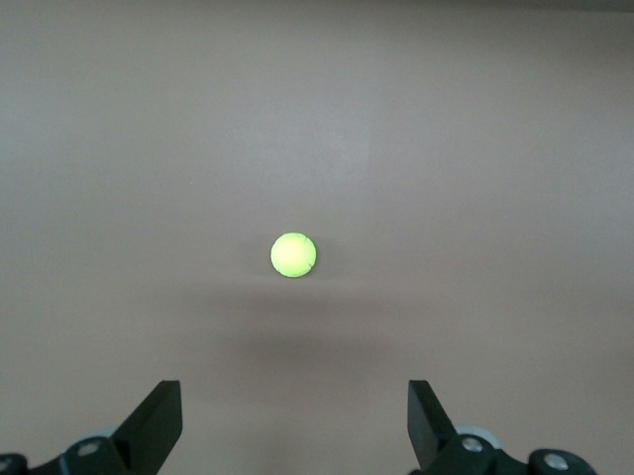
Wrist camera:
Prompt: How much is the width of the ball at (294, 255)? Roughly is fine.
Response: approximately 0.07 meters

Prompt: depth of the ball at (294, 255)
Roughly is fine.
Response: approximately 0.55 meters

